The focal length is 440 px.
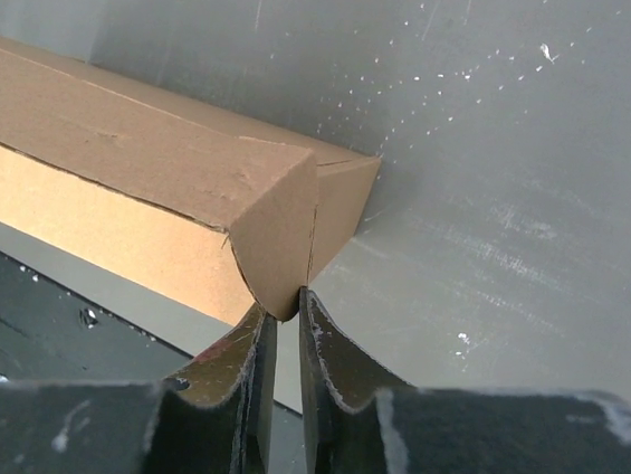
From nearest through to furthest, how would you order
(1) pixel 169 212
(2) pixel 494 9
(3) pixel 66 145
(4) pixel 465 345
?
(1) pixel 169 212
(3) pixel 66 145
(2) pixel 494 9
(4) pixel 465 345

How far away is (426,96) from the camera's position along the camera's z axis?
30.3cm

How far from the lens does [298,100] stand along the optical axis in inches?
12.74

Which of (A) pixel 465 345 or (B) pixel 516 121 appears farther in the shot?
(A) pixel 465 345

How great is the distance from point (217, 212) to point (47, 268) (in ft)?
1.111

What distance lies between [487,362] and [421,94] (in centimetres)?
19.5

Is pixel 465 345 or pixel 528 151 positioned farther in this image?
pixel 465 345

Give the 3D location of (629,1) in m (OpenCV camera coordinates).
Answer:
(0.190, -0.142, 0.271)

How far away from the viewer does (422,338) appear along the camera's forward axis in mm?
324

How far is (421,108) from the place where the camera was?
30.5 centimetres

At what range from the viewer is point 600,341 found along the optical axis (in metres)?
0.296

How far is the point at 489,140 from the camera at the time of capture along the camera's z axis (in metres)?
0.297

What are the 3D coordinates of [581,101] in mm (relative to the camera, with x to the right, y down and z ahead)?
(169, -86, 282)

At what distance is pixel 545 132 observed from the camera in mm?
289

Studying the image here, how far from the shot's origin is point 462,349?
0.318 m

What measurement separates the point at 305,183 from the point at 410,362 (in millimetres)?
211

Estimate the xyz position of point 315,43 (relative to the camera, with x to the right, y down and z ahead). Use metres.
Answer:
(0.000, -0.140, 0.316)

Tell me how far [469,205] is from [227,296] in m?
0.211

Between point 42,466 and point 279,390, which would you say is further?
point 279,390

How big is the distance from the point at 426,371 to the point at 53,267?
33.9 cm

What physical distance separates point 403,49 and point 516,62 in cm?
7.3

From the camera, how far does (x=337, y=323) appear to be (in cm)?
33.7

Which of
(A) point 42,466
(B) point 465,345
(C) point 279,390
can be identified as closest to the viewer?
(A) point 42,466
